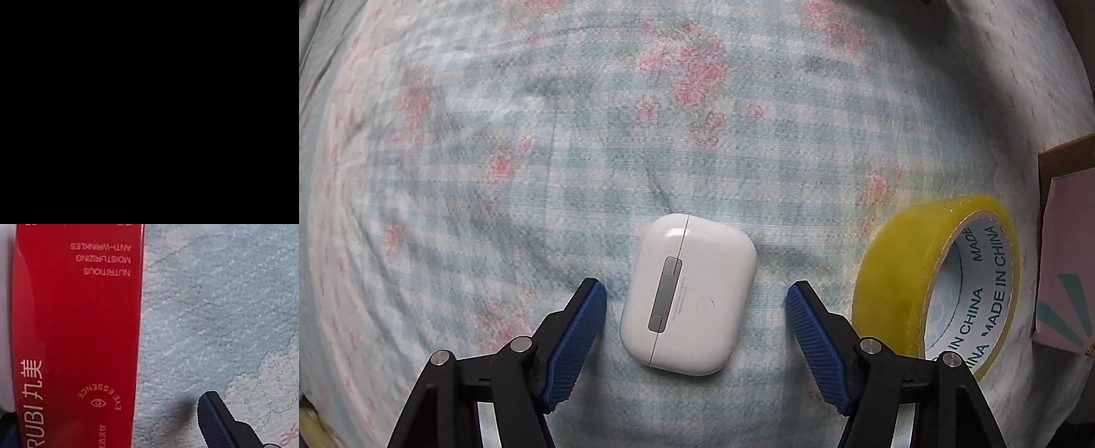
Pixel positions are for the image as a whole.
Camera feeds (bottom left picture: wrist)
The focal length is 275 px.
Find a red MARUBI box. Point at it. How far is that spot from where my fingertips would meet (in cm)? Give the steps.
Where the fingertips would meet: at (117, 401), depth ≈ 12.9 cm
Red MARUBI box: at (79, 351), depth ≈ 7.9 cm
Ahead = object depth - fingertip depth = 7.9 - 12.9 = -5.0 cm
Right of the fingertips ≈ -1.2 cm
Down from the fingertips ≈ -2.9 cm
Straight-line distance = √(ahead² + right² + down²) = √((-5.0)² + (-1.2)² + (-2.9)²) = 5.9 cm
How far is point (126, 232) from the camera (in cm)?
7.2
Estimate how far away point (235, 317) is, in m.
0.107
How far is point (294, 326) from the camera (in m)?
0.107
